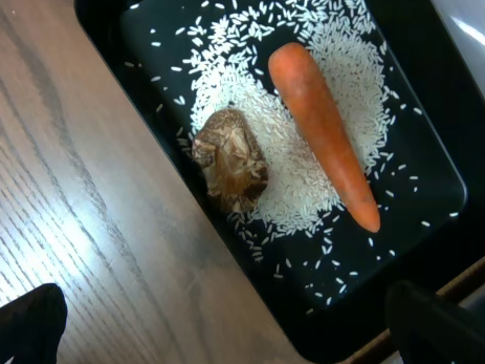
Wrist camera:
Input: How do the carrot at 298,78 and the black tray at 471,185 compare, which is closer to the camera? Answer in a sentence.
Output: Between the black tray at 471,185 and the carrot at 298,78, the nearer to the camera turns out to be the carrot.
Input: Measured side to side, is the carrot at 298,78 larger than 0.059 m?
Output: no
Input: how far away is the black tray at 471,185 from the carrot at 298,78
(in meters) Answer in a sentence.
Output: A string stretched from the carrot at 298,78 to the black tray at 471,185 would measure 0.162 m.
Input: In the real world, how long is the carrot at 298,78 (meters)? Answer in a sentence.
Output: The length of the carrot at 298,78 is about 0.135 m.
